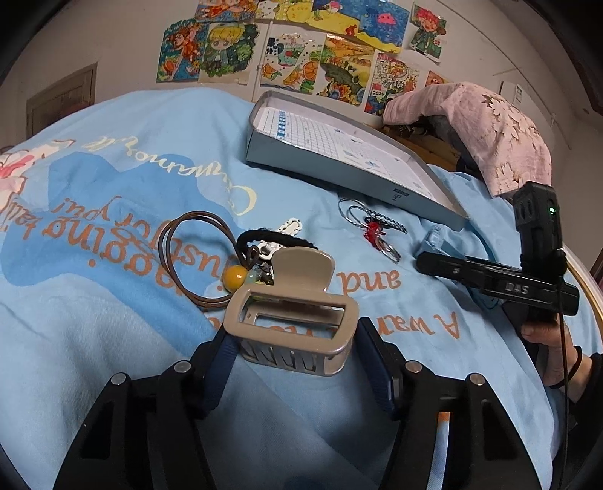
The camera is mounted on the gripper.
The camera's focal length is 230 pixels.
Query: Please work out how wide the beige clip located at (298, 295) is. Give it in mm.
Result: 55 millimeters
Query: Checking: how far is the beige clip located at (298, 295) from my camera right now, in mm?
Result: 103 millimeters
